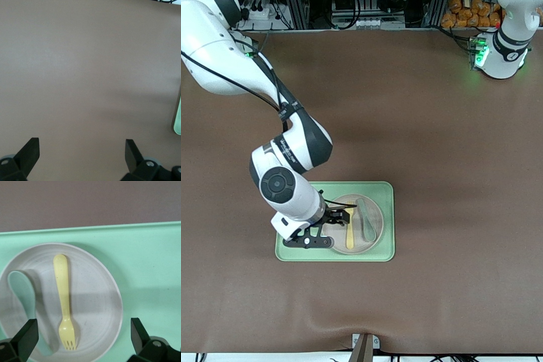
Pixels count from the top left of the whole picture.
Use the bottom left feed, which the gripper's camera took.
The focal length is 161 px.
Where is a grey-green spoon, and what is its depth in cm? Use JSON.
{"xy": [24, 292], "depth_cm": 24.9}
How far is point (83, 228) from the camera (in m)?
0.235
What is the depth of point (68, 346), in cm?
25.8
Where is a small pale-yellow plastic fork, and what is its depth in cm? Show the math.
Location: (63, 299)
Edges: (58, 254), (68, 349)
Size in the image = sqrt((68 - 58)**2 + (349 - 254)**2) = 96 px
True size ~ 15.5 cm
Depth = focal length * true size / size in the image = 161 * 15.5 / 96 = 26.0 cm
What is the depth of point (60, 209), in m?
0.245
